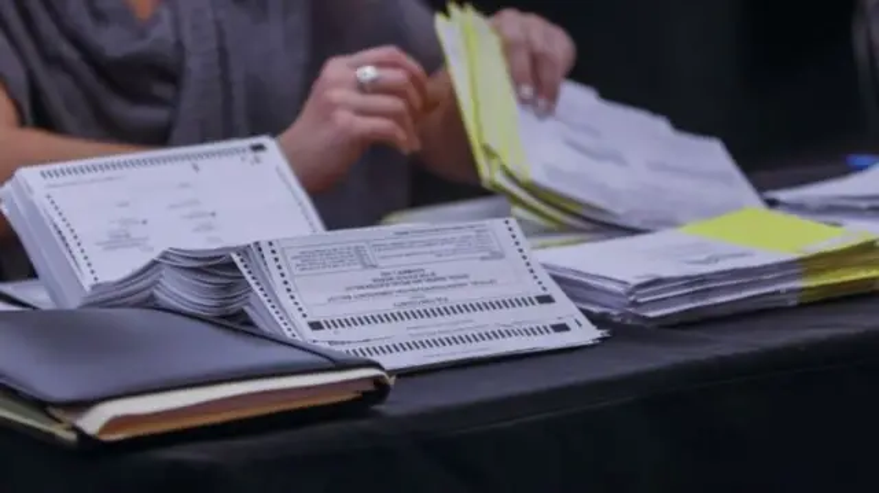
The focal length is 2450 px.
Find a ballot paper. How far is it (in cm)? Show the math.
Position in the image: (415, 293)
Edges: (250, 279), (602, 334)
Size in the image = sqrt((602 - 250)^2 + (334 - 279)^2) = 356 px
Physical size ≈ 23.0 cm
Depth = focal length * physical size / size in the image = 2450 * 23.0 / 356 = 158.3 cm
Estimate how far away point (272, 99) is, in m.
2.226
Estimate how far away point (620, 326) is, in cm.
162.4
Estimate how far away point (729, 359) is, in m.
1.534
